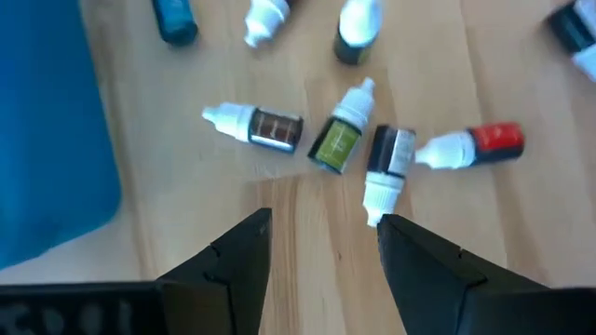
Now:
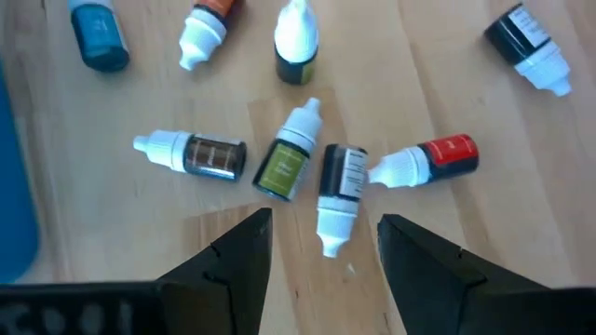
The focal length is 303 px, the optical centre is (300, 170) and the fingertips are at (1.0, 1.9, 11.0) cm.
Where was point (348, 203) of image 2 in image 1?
[394, 179]
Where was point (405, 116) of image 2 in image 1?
[454, 100]
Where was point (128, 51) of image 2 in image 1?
[197, 26]
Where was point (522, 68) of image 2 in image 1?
[579, 58]
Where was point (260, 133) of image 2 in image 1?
[315, 109]
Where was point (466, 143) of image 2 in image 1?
[512, 132]
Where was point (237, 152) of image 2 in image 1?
[297, 127]
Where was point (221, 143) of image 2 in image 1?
[282, 118]
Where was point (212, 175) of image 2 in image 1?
[273, 146]
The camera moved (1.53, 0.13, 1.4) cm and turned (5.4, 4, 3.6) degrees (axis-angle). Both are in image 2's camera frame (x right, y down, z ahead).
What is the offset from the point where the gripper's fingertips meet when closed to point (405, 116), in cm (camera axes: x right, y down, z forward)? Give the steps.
Same point in image 1: (454, 100)
Lens distortion: small, but the point shifts too little to triangulate reliably
Depth by eye ≈ 15.8 cm
Right of the camera = (x - centre x) · depth / focal length = (405 - 300) · 15.8 / 303 = 5.5 cm
Down from the camera = (y - centre y) · depth / focal length = (116 - 170) · 15.8 / 303 = -2.8 cm
Offset = (right, down, depth) - fingertips = (5.5, -2.8, 15.8) - (1.0, 1.9, 11.0) = (4.5, -4.7, 4.8) cm
Would closing now pinch that exact spot? no
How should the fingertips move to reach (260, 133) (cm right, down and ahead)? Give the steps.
Same point in image 1: (315, 109)
Lens distortion: small
Without the rotation = (315, 109) rotated by (-5.4, -4, -3.6) degrees = (291, 138)
Shift in x = 291 - 260 = 31 px
Pixels from centre = 291 - 300 = -9 px
Depth = (focal length · move right - pixels from centre · move ahead) / shift = (303 · 1.53 - (-9) · 1.4) / 31 = (463.59 - (-12.6)) / 31 = 476.19 / 31 = 15.4 cm
Right of the camera = (x - centre x) · depth / focal length = (260 - 300) · 15.4 / 303 = -2.0 cm
Down from the camera = (y - centre y) · depth / focal length = (133 - 170) · 15.4 / 303 = -1.9 cm
Offset = (right, down, depth) - fingertips = (-2.0, -1.9, 15.4) - (1.0, 1.9, 11.0) = (-3.0, -3.8, 4.4) cm
Would closing now pinch that exact spot? no
